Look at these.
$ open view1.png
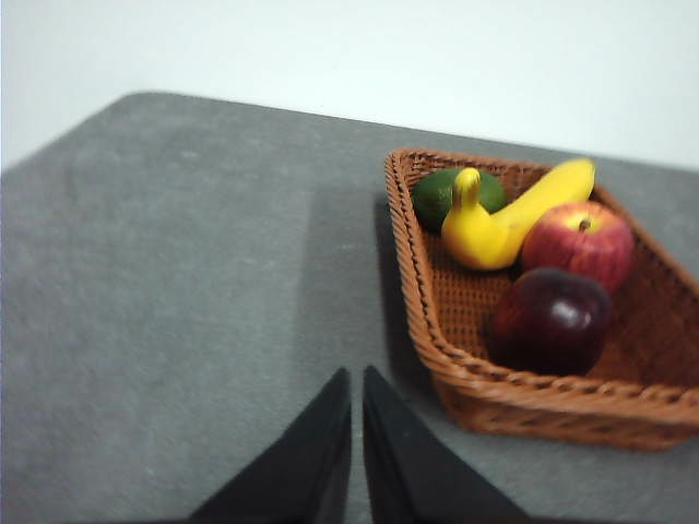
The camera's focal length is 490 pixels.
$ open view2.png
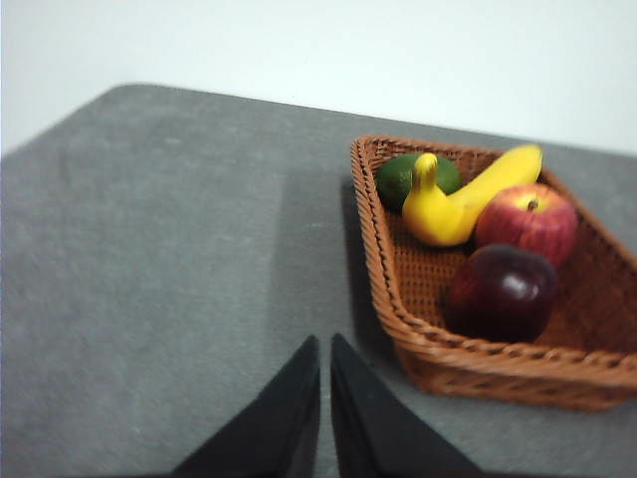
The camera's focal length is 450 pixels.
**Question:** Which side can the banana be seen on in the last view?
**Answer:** right

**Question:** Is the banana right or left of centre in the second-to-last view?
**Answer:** right

